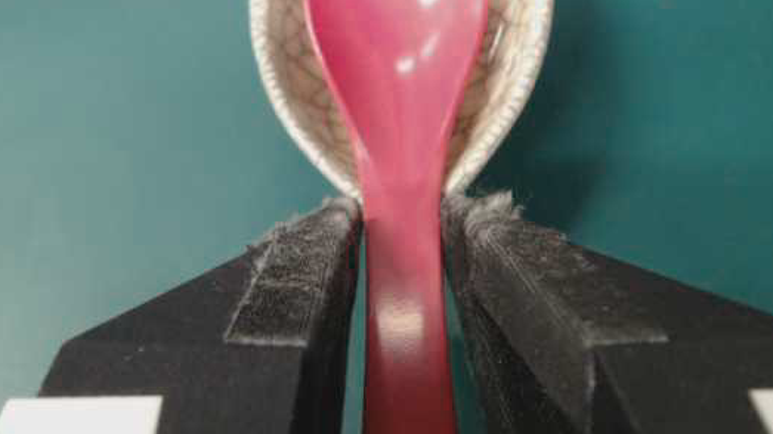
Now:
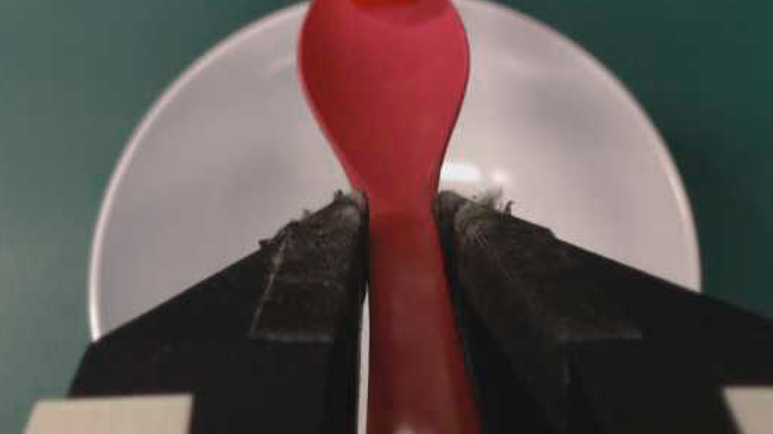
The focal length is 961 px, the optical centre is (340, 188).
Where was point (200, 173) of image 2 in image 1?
out of view
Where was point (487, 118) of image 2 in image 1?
out of view
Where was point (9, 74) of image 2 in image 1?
out of view
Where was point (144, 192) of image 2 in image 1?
out of view
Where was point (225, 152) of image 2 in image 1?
out of view
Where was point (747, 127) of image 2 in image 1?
out of view
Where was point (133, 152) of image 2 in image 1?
out of view
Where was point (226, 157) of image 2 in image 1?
out of view
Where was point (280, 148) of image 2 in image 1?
out of view
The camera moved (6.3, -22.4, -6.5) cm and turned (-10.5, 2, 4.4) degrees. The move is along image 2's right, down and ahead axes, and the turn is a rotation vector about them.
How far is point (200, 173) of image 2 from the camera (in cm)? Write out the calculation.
In image 1: out of view, so can't triangulate
Depth: about 28.2 cm
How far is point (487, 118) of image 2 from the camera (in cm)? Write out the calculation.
In image 1: out of view, so can't triangulate
Depth: about 28.6 cm
